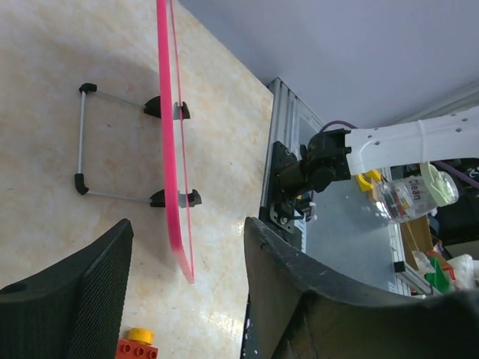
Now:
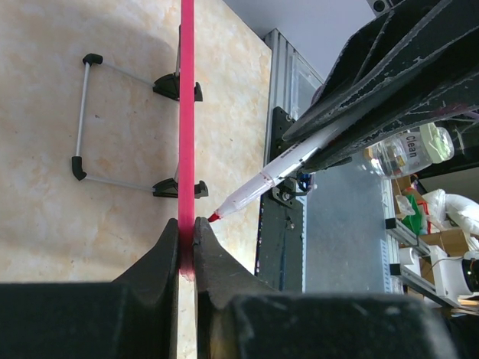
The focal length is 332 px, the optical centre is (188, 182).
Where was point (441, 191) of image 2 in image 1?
[468, 257]
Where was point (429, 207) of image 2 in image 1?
[456, 273]
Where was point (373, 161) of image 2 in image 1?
[378, 204]
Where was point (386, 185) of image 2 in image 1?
[393, 229]
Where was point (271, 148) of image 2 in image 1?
[270, 176]
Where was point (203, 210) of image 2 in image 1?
[200, 220]
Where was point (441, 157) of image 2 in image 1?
[445, 200]
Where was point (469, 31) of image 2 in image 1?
moved
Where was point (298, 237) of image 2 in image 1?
hidden
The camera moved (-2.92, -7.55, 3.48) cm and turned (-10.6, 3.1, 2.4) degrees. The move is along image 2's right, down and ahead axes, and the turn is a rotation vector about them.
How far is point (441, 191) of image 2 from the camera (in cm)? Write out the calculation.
Same point in image 1: (468, 257)
Lens distortion: small
With the camera's turn undone = (468, 257) rotated by (10.6, -3.1, -2.4) degrees = (435, 182)
Disparity in y = 182 − 191 = -9 px, too small to triangulate
Depth ≈ 289.5 cm
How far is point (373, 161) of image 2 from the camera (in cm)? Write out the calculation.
Same point in image 1: (378, 204)
Lens distortion: small
With the camera's turn undone = (378, 204) rotated by (10.6, -3.1, -2.4) degrees = (355, 135)
Disparity in y = 135 − 161 = -26 px
Pixels from centre = 135 − 182 = -47 px
Depth = (focal length × move down − pixels from centre × move ahead) ÷ disparity = (332 × (-7.55) − (-47) × 3.48) ÷ (-26) = (-2506.6 − (-163.56)) ÷ (-26) = -2343.04 ÷ (-26) = 90.1 cm
